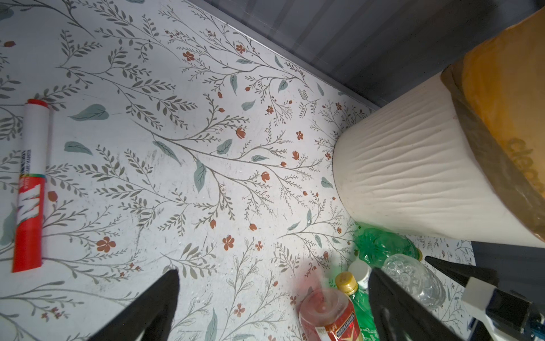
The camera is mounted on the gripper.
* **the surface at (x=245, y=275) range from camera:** 0.257 metres.
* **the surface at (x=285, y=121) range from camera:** 0.348 metres.
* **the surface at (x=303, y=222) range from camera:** 0.321 metres.
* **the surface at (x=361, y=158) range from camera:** 0.322 metres.
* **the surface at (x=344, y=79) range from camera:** 0.485 metres.
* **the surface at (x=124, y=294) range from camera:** 0.194 metres.
